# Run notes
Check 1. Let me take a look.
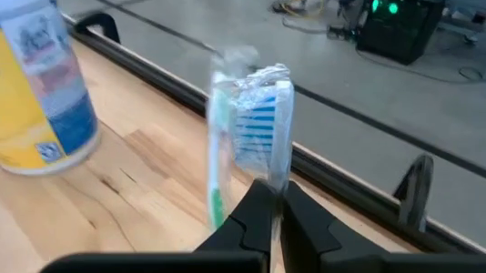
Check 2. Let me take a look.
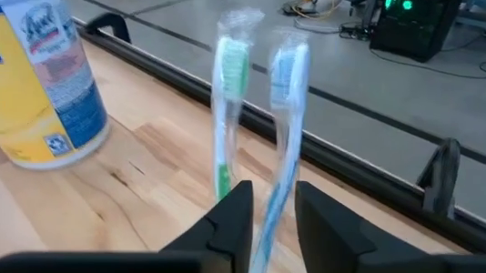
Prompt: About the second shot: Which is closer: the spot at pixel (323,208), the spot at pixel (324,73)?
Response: the spot at pixel (323,208)

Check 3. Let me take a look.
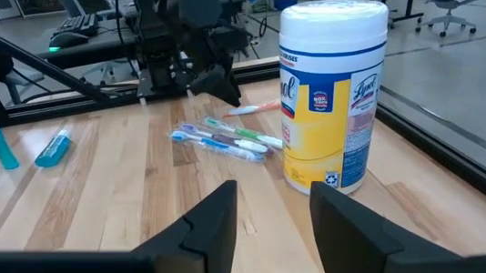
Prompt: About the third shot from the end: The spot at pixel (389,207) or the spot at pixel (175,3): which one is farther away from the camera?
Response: the spot at pixel (175,3)

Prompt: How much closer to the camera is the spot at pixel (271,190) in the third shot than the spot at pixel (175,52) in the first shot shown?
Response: 2.02 metres

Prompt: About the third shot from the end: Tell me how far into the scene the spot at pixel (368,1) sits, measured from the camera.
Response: 2.64 metres

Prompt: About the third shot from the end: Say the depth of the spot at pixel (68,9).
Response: 2.95 metres

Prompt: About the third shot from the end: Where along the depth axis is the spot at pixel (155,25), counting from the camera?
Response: 2.78 metres

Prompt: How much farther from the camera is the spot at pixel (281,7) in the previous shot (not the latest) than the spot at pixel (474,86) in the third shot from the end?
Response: 1.09 metres

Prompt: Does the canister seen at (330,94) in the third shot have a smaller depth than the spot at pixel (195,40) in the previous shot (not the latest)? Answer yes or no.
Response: yes

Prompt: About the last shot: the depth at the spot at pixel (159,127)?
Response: 0.58 metres

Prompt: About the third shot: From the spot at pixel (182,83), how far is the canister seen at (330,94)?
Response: 0.47 metres

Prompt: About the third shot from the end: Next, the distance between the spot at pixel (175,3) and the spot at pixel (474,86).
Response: 2.94 metres

